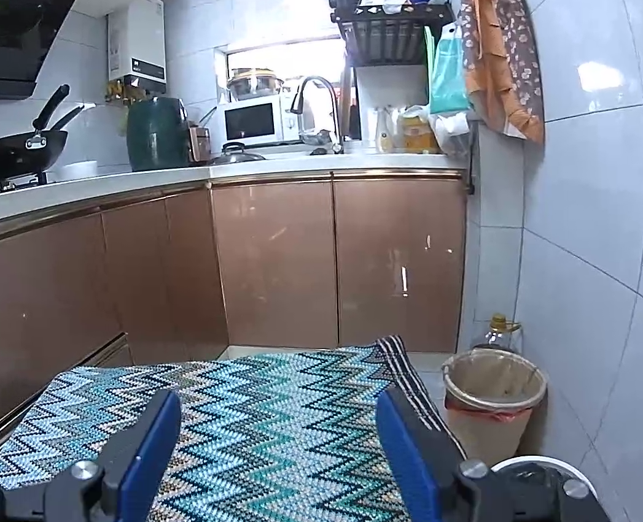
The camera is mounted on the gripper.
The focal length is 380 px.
<question>Would you say the surface at (x=62, y=202) sits under 3 feet away from the camera?</question>
<answer>Yes.</answer>
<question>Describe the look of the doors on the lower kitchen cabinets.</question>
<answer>They are plain, glossy brown panels that reflect some light.</answer>
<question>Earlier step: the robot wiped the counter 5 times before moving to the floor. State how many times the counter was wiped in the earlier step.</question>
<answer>The counter was wiped 5 times.</answer>
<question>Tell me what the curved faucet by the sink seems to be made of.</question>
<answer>Dark metal</answer>
<question>I'd like to know the distance between the surface at (x=26, y=113) and the zigzag-patterned rug seen at (x=272, y=496). Measure in feet. Just the number.</question>
<answer>4.7</answer>
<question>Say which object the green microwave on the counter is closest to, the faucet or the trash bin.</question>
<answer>The faucet, but the microwave is white.</answer>
<question>Could you estimate how far the surface at (x=26, y=113) is from the camera in feet? Just the number.</question>
<answer>3.2</answer>
<question>Is the zigzag-patterned rug seen at (x=272, y=496) nearer than 0.56 feet to the camera or not?</question>
<answer>No.</answer>
